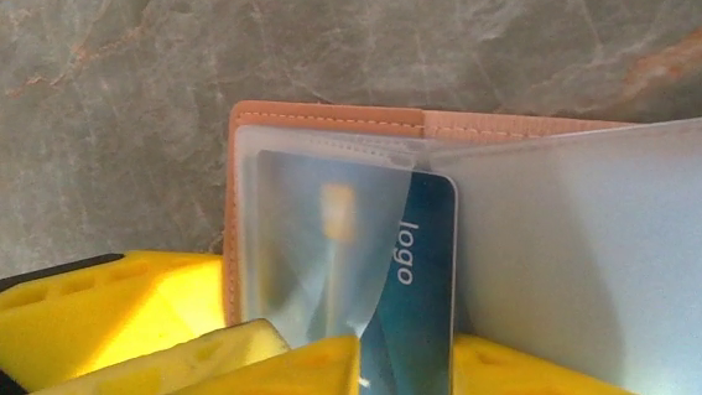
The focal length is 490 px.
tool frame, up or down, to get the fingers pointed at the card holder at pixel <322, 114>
You'd move up.
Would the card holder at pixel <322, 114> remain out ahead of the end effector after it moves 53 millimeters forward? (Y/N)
N
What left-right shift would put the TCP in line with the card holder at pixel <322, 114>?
Just about 1.9 centimeters left.
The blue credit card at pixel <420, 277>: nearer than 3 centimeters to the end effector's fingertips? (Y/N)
Y
